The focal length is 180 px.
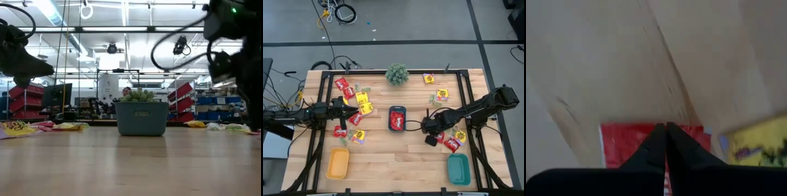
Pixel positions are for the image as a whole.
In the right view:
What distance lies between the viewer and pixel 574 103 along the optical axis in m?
0.119

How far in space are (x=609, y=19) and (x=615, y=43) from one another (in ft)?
0.049

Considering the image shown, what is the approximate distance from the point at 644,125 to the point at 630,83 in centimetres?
3.1

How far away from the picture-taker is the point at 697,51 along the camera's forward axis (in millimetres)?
113

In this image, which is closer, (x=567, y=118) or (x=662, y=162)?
(x=662, y=162)

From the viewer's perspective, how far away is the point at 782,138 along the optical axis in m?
0.120

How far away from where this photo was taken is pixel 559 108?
120 millimetres

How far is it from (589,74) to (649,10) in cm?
5.6

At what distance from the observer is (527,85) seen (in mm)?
116

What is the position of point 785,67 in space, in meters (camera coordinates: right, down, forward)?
(0.080, -0.019, 0.115)

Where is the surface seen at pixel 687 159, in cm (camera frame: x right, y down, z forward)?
(1.1, 2.2, 6.3)

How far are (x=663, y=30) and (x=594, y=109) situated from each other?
0.069 metres

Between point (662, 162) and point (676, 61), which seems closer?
point (662, 162)

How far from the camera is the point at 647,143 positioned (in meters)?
0.076

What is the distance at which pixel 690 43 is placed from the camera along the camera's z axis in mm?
112

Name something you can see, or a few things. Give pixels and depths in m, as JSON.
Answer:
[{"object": "red candy packet", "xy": [631, 142], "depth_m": 0.121}, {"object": "yellow packet", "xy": [764, 138], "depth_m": 0.121}]

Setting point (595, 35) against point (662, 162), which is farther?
point (595, 35)

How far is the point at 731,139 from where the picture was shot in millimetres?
124
